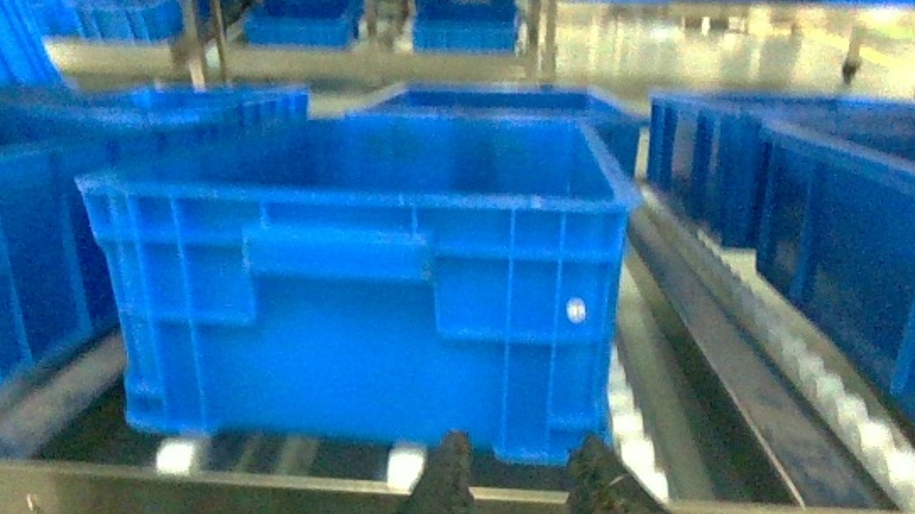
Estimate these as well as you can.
1. What's the camera's distance to the large blue crate at pixel (376, 278)?
[A] 7.3 inches
[B] 14.3 inches
[B] 14.3 inches
2. Horizontal alignment with the large blue crate at pixel (376, 278) requires moving which way, left or right?
[A] right
[B] left
[B] left
